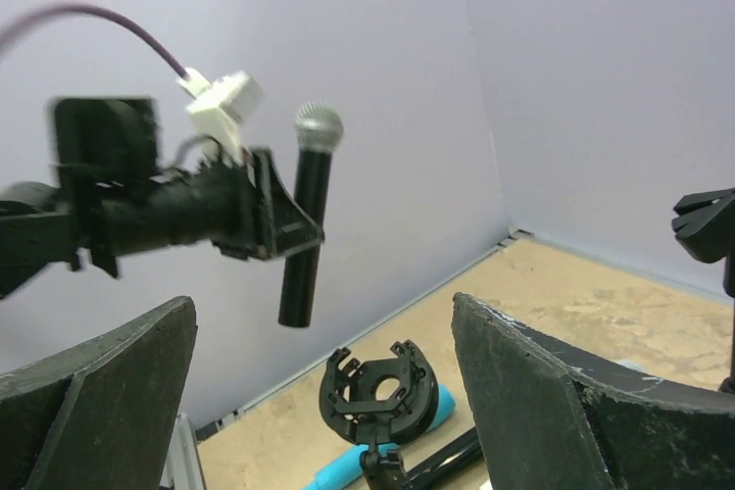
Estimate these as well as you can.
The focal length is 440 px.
Operator: A vertical line starts at the photo's centre and slides sideways. To reach a side edge without ever crossing the stand near (712, 222), which way should it slide, left or right?
Robot: Left
Operator: Which half, bottom or top, does the stand near (712, 222) occupy after the frame is given a three-quarter turn clockwise?
Robot: Top
